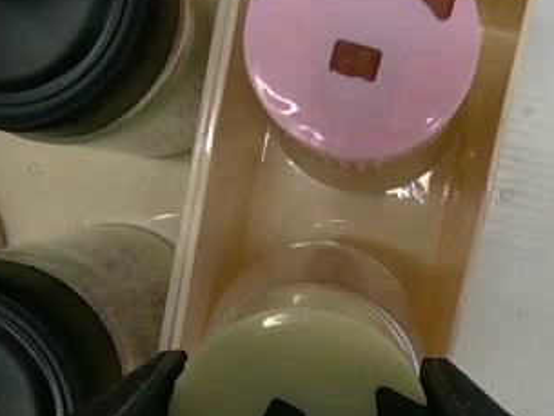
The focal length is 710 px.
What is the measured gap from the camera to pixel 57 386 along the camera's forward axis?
6.05 inches

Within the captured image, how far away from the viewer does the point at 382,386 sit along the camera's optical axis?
0.12m

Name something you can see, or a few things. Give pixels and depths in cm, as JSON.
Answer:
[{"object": "pink-capped jar", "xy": [358, 59], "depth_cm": 14.2}, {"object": "pale wooden tray", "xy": [494, 135], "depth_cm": 17.9}]

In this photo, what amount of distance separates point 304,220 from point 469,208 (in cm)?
7.2

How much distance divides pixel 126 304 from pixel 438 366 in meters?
0.09

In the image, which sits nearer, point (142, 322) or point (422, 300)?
point (142, 322)

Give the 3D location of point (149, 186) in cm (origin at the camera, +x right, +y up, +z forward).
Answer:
(-4.5, 0.7, 26.1)

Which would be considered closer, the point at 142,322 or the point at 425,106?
the point at 425,106

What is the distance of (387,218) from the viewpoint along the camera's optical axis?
0.816ft

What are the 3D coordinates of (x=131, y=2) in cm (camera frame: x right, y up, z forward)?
(-2.8, 4.0, 14.7)

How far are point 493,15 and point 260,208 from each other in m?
0.10

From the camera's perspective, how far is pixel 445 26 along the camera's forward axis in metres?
0.14

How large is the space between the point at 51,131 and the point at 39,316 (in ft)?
0.13

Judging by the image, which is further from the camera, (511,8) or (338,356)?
(511,8)

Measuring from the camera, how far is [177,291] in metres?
0.19

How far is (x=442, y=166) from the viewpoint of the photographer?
24.4cm

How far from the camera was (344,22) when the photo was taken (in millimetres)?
142

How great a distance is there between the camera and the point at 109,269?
198 mm
